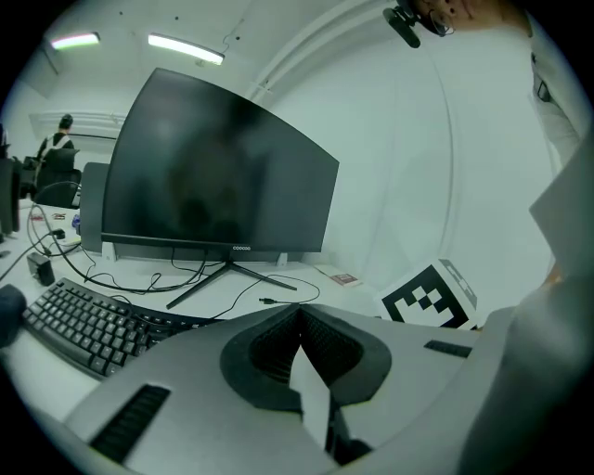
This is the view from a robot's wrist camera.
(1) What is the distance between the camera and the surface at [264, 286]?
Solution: The depth is 38.2 centimeters.
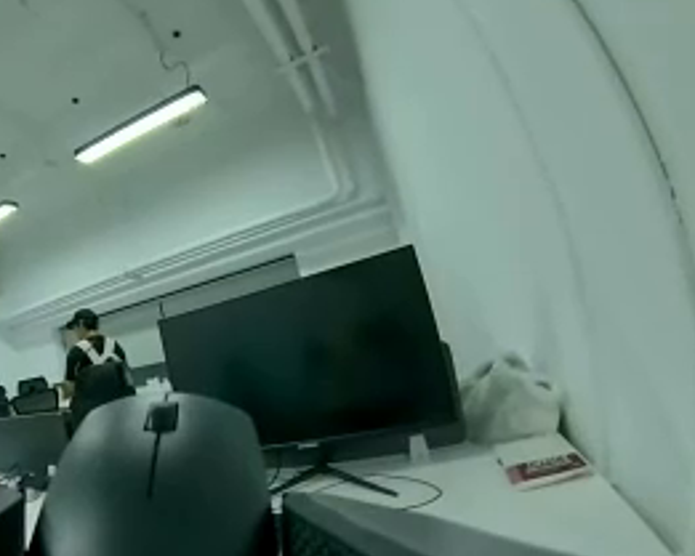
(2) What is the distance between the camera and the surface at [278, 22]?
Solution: The depth is 231.9 centimeters.
